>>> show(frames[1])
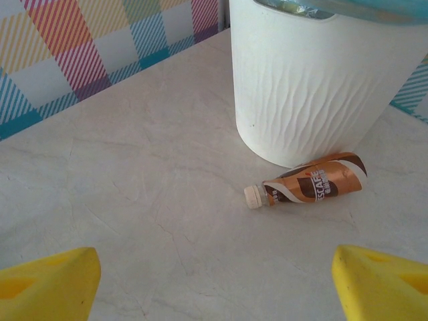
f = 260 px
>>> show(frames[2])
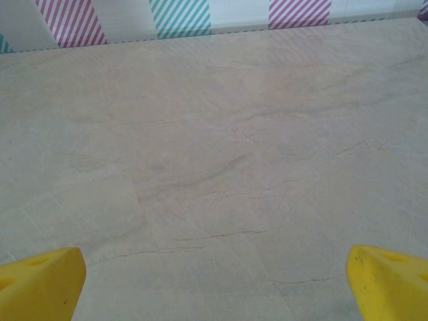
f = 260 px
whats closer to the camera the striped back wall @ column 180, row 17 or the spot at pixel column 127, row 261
spot at pixel column 127, row 261
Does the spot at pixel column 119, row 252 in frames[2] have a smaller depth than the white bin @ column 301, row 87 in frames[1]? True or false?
True
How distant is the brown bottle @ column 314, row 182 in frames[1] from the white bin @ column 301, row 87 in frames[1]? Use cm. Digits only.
13
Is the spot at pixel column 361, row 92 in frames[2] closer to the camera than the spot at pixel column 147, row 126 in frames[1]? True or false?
True
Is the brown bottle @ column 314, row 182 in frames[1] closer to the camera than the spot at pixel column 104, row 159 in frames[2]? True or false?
False
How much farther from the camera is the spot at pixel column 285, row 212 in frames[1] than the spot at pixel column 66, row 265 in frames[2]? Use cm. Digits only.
30
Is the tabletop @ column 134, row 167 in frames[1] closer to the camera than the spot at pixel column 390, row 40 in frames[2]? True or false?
False
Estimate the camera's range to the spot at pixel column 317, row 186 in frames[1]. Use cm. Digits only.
35
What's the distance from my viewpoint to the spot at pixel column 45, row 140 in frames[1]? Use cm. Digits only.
49
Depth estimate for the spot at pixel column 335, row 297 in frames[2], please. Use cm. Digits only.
15
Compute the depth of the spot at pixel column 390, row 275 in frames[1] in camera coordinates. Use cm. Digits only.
7
